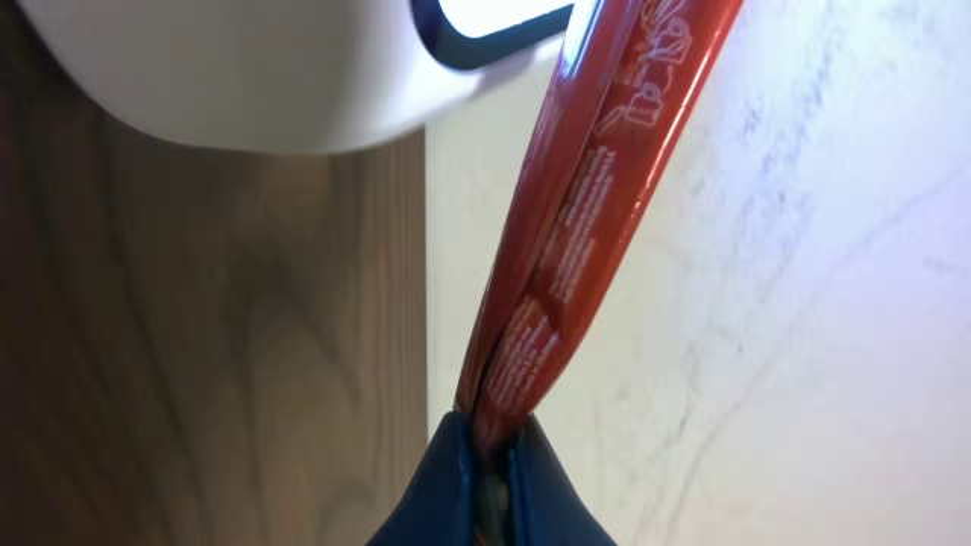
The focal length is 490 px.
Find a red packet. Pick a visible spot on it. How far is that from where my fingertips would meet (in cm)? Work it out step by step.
Where the fingertips would meet: pixel (480, 451), depth: about 9.5 cm
Red packet: pixel (642, 44), depth: about 6.1 cm
Ahead = object depth - fingertip depth = 6.1 - 9.5 = -3.4 cm
Right of the fingertips: about 2.0 cm
Down from the fingertips: about -6.3 cm
Straight-line distance = sqrt(ahead^2 + right^2 + down^2) = sqrt((-3.4)^2 + 2.0^2 + (-6.3)^2) = 7.4 cm
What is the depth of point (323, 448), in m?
0.216
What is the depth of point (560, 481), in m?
0.069
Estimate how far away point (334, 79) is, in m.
0.073
